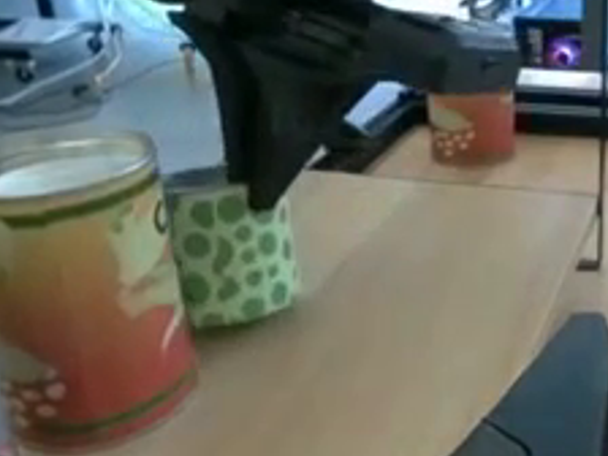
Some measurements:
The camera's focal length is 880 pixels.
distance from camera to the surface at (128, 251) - 12 inches
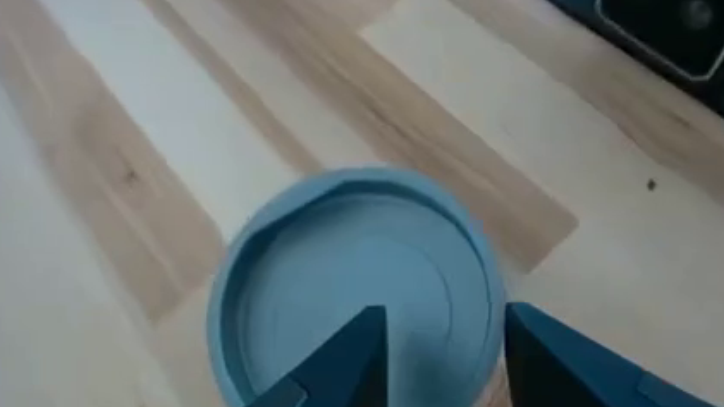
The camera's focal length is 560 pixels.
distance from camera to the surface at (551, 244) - 6 inches
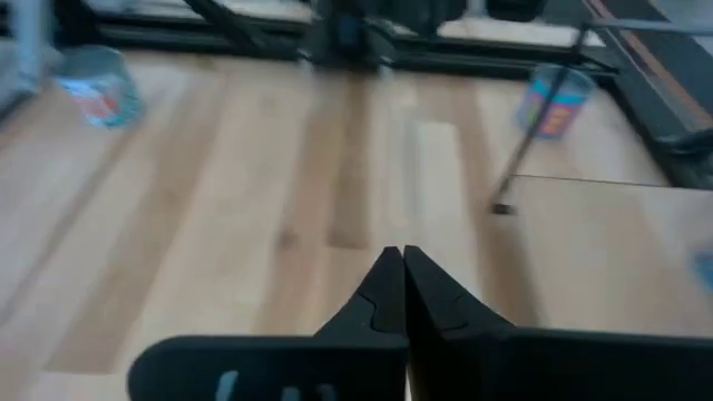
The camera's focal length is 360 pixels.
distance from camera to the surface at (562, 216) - 12 inches
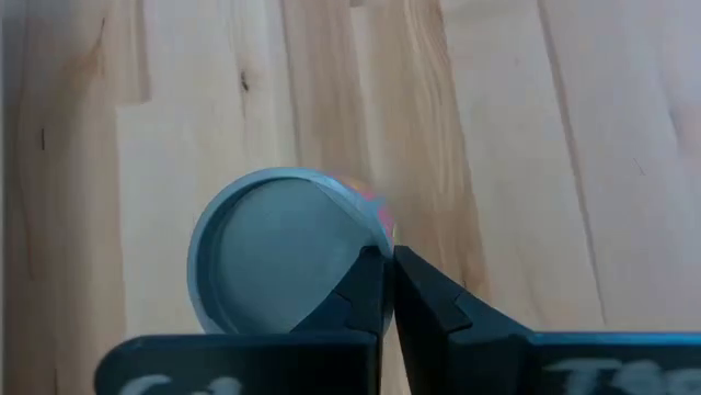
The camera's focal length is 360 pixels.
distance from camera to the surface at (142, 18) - 7 inches
